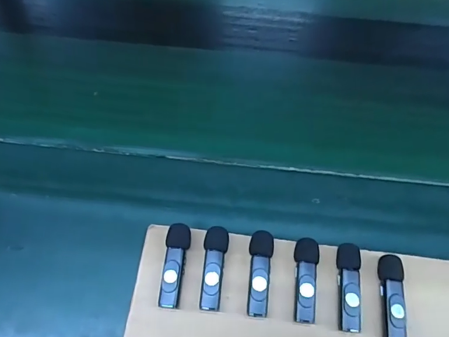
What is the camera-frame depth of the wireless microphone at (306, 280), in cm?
30.6
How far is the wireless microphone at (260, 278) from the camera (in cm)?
30.8
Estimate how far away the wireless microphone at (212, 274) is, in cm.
30.9
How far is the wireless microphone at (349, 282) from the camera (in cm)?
30.2
